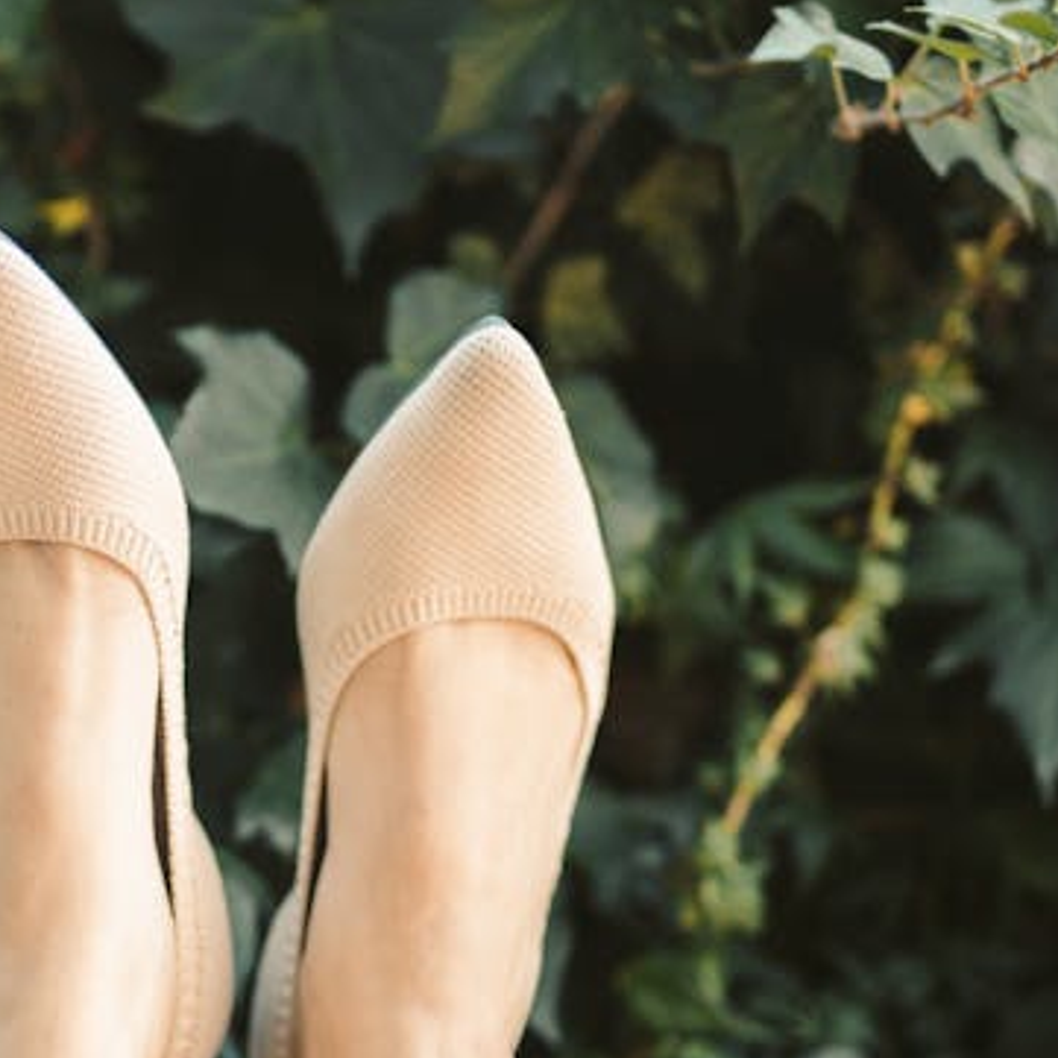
Comparing how far the beige flat shoe near (63, 485) and the thin branch near (874, 531) are from the camera, the nearer is the beige flat shoe.
Between the beige flat shoe near (63, 485) and the thin branch near (874, 531), the distance is 28.5 cm.
With pixel (10, 408) set to zero depth, pixel (288, 282) sits at 25.4 cm.
